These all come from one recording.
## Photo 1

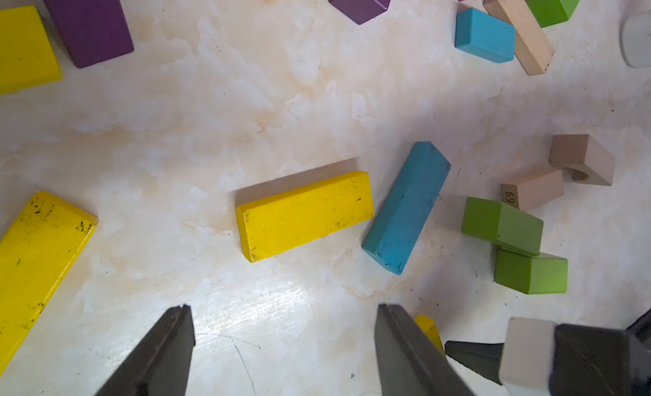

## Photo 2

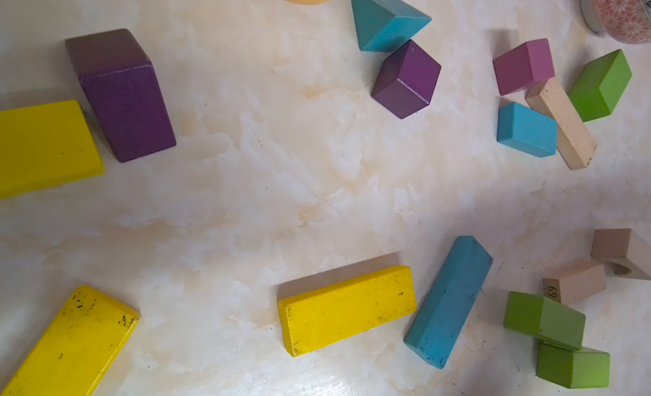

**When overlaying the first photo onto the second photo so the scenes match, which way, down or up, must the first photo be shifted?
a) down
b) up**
a)

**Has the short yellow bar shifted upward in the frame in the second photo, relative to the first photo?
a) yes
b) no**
b)

